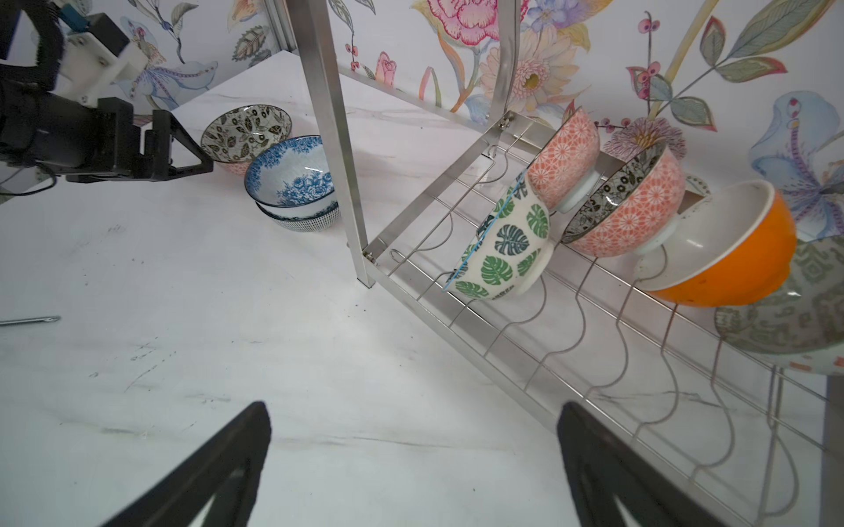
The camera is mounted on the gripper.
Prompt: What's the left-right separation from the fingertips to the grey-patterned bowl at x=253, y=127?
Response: 227mm to the left

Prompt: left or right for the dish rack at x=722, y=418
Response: right

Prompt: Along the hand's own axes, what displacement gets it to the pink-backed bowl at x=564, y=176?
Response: 135mm to the right, then 27mm up, then 205mm forward

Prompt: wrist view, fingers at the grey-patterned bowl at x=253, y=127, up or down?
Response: up

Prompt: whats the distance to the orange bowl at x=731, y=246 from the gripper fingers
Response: 262mm

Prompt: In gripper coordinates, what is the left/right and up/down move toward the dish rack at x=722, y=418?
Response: 275mm to the right, then 153mm down

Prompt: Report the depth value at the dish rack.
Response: 262mm

